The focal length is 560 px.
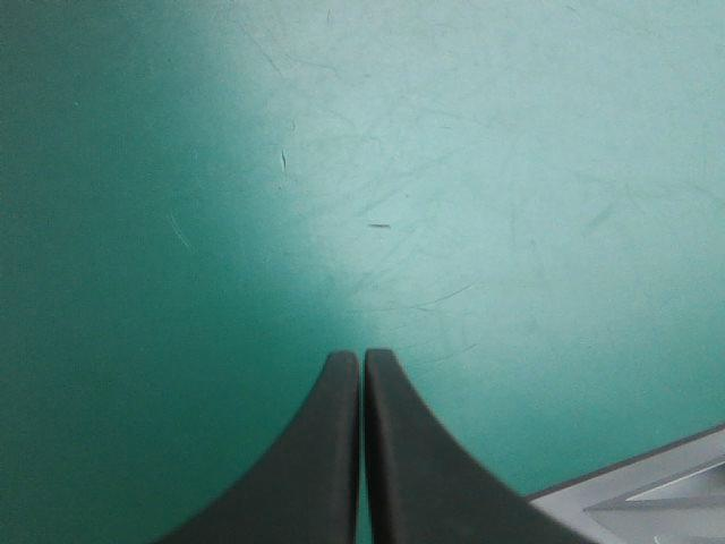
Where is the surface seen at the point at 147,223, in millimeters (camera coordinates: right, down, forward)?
(-87, -8, 233)

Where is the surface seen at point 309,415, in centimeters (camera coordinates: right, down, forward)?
(-0.8, 2.7, 8.9)

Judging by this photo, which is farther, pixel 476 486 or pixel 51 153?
pixel 51 153

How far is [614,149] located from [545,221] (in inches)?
1.79

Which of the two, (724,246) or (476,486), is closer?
(476,486)

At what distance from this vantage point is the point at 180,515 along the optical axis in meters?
0.225

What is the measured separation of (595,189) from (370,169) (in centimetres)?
9.9

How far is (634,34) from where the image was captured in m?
0.255

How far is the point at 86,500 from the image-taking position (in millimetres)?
223

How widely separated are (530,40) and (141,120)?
17.3 cm

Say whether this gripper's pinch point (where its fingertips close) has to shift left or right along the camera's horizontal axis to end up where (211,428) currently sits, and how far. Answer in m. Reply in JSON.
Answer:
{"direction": "left", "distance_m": 0.061}

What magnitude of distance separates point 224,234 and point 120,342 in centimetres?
6.0

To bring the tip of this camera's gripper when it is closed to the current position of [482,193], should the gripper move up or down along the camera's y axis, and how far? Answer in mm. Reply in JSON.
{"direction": "up", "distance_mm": 54}

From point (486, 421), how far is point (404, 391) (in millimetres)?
155

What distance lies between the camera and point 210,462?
0.227 metres

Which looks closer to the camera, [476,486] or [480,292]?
[476,486]

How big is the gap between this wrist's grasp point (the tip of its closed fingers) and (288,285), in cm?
12.0

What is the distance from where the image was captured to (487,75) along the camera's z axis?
0.248 m

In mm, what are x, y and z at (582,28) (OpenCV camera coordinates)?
(101, -96, 253)

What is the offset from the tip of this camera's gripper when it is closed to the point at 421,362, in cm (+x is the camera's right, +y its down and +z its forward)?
(2.5, 1.8, 11.7)

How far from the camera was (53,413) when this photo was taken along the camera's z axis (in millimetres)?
225

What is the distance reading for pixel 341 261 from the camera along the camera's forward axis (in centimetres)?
23.8

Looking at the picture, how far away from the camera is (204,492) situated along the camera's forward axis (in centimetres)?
22.6

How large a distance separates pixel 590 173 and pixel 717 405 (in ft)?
0.374

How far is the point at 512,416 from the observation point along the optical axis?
0.238 meters
